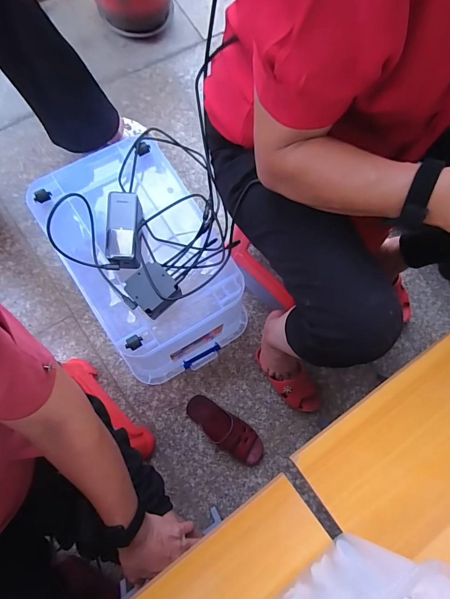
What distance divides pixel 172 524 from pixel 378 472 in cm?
30.4

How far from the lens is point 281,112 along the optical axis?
354 mm

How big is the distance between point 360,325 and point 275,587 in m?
0.310

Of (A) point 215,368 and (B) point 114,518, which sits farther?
(A) point 215,368

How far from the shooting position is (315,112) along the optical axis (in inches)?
13.57

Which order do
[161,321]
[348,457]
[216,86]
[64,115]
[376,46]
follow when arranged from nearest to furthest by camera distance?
[376,46] < [348,457] < [216,86] < [161,321] < [64,115]

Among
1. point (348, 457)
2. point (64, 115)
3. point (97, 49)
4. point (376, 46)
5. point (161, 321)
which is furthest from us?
point (97, 49)

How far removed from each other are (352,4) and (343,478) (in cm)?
43.3

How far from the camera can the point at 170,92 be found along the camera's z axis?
1041 mm

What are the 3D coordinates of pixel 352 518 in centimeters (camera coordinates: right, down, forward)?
(14.6, 25.1, 31.9)

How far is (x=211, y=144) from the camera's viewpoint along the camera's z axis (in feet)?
1.829

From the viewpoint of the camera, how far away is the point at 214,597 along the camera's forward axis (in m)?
0.289

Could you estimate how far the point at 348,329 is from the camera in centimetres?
39.7

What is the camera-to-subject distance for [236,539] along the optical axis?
30.6 centimetres

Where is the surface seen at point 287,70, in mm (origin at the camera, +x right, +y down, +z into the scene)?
(57, -193, 322)

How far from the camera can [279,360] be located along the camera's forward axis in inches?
30.02

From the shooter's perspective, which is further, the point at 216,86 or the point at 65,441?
the point at 216,86

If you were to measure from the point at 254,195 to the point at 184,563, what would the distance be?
0.471 m

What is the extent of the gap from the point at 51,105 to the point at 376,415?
0.836 meters

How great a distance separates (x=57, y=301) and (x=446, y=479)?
0.887 metres

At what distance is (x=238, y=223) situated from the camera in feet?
1.815

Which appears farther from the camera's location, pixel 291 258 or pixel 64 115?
pixel 64 115

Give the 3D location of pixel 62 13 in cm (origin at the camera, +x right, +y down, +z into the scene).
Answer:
(-43.7, -75.5, 106.9)
